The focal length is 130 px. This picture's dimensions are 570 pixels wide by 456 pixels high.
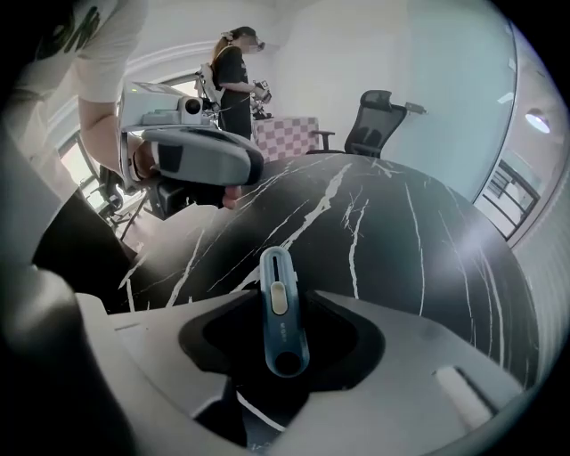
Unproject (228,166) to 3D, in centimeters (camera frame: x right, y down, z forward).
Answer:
(-3.3, -3.4, 7.1)

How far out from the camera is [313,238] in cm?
15.5

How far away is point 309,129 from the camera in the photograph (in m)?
1.15

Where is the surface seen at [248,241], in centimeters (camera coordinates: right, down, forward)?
(-4.4, 2.0, 15.9)

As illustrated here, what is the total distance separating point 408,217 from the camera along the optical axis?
0.554 feet

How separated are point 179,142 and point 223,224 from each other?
134mm

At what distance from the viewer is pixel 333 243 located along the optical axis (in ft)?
0.49

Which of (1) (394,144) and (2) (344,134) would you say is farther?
(2) (344,134)

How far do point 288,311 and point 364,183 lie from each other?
265mm

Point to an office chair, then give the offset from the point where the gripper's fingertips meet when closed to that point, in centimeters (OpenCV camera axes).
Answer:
(374, 120), offset (81.5, -101.0, 79.8)

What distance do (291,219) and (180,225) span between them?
7.26 inches

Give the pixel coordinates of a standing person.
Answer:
(235,71)

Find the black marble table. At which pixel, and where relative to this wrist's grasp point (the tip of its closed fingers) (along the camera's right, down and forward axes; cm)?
[401, 231], offset (16.6, -4.6, 4.6)

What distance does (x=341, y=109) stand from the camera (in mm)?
1264

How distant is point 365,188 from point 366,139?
126.4cm

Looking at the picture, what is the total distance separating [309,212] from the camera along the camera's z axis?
188mm

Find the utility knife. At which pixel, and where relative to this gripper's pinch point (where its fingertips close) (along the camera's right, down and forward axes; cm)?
(280, 313), offset (0.4, 0.9, -2.0)

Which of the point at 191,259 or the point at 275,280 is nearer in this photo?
the point at 275,280

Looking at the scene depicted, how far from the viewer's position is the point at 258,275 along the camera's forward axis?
0.13m

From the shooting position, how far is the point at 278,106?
76.21 inches

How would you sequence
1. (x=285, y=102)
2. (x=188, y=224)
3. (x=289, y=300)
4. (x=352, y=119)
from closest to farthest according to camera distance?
(x=289, y=300)
(x=188, y=224)
(x=352, y=119)
(x=285, y=102)
